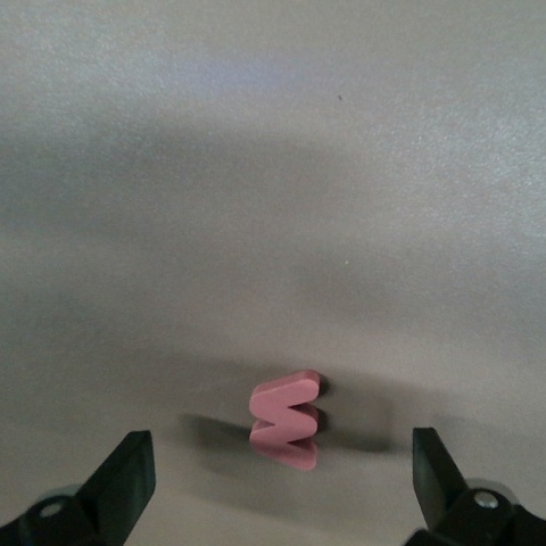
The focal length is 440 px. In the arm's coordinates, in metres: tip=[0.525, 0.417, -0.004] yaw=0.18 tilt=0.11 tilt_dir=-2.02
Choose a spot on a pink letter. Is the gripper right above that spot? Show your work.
Pink letter: at (286, 419)
Spot straight below the gripper: (283, 434)
Gap right in the image: about 0.002 m
Gap up in the image: about 0.012 m
Image right, in the arm's axes = (cos(yaw), sin(yaw)) = (cos(0.18), sin(0.18)) = (0.984, 0.179)
Image up, in the arm's axes = (-sin(yaw), cos(yaw)) = (-0.179, 0.984)
Move = gap right * image right + gap up * image up = 0.002 * (0.984, 0.179) + 0.012 * (-0.179, 0.984) = (0.000, 0.012) m
Target = tip + move = (0.525, 0.417) + (0.000, 0.012) = (0.525, 0.429) m
Distance to move = sqrt(0.000^2 + 0.012^2) = 0.012 m
Lined up (within 0.02 m)? 0.012 < 0.02, so yes
